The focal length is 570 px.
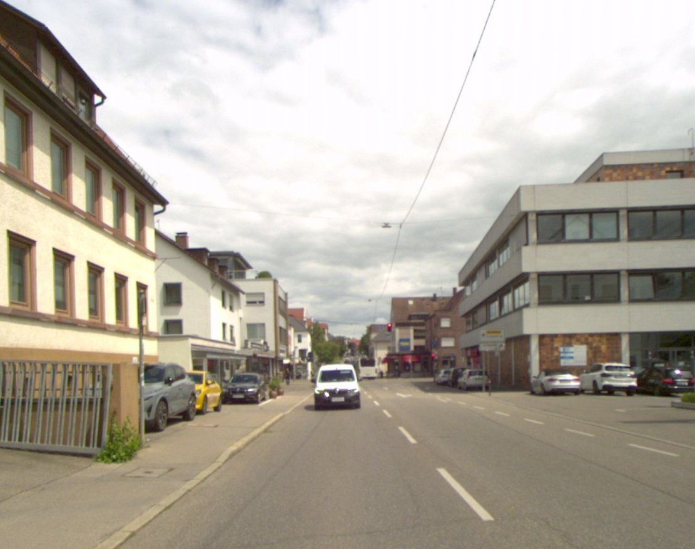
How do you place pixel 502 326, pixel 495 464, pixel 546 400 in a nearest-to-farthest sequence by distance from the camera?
1. pixel 495 464
2. pixel 546 400
3. pixel 502 326

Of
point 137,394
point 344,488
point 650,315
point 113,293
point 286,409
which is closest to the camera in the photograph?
point 344,488

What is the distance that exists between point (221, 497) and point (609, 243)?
31.7 m

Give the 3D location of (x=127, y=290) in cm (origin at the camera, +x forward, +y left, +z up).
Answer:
(1823, 695, -60)

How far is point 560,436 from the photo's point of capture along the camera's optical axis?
13129mm

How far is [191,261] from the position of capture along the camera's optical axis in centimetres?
4263

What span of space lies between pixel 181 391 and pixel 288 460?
17.2 ft

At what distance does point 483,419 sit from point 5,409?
13.0 m

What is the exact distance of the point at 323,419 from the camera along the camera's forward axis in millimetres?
18205

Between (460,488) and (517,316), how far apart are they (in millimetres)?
29376

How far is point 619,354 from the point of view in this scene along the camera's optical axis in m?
33.2

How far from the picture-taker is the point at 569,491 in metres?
7.19

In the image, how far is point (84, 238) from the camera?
50.7 ft

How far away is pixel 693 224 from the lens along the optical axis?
1494 inches

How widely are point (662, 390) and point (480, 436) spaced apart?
1956cm

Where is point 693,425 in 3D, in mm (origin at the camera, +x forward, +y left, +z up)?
(14254, -8968, -3930)

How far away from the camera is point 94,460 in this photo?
8.95 metres

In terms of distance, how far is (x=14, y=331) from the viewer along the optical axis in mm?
11784

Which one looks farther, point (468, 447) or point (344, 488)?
point (468, 447)

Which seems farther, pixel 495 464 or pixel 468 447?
pixel 468 447

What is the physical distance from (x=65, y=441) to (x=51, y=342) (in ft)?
13.8

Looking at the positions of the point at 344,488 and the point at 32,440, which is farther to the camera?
the point at 32,440

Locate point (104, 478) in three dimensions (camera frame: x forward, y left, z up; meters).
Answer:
(8.42, 3.76, -3.16)
